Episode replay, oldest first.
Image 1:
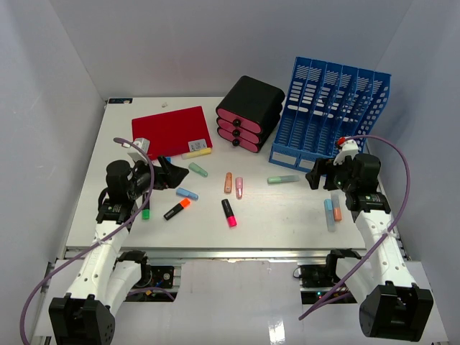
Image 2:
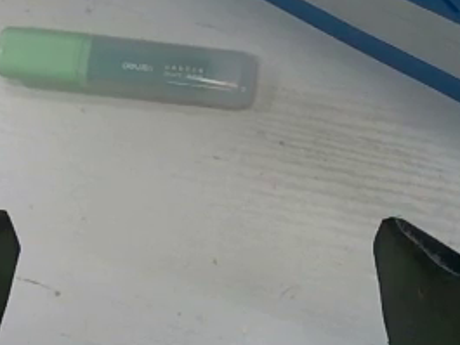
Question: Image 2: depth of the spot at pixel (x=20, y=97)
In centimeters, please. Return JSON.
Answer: {"result_cm": 31.6}

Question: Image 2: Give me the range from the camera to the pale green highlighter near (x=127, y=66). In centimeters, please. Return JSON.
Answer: {"result_cm": 29.3}

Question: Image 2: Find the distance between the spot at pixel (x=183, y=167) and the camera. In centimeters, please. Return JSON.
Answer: {"result_cm": 29.8}

